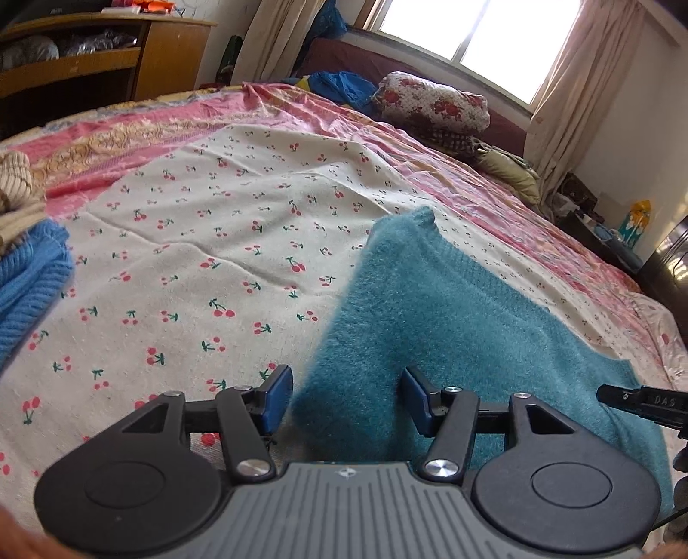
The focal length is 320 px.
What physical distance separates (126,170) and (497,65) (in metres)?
2.54

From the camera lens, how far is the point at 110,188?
25.1 cm

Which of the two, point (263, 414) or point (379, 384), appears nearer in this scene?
point (263, 414)

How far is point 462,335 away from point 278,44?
87.58 inches

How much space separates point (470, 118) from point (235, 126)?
1.41 metres

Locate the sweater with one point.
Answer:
[430, 310]

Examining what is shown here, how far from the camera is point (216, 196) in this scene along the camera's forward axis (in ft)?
0.98

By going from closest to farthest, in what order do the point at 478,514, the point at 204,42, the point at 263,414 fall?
the point at 478,514 → the point at 263,414 → the point at 204,42

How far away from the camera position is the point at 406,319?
184 millimetres

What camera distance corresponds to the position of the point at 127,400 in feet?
0.44

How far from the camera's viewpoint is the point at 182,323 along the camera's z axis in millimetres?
180

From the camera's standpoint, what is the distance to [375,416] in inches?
5.44

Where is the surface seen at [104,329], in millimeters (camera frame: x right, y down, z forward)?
(-148, 19, 154)

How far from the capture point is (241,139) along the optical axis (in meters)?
0.43

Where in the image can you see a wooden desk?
(108, 56)

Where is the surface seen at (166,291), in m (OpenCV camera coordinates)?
(-0.121, -0.005, 0.191)

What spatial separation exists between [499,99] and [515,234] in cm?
186.4

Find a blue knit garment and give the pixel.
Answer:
(30, 284)

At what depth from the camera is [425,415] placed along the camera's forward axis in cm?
10.4

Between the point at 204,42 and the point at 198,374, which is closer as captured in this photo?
the point at 198,374
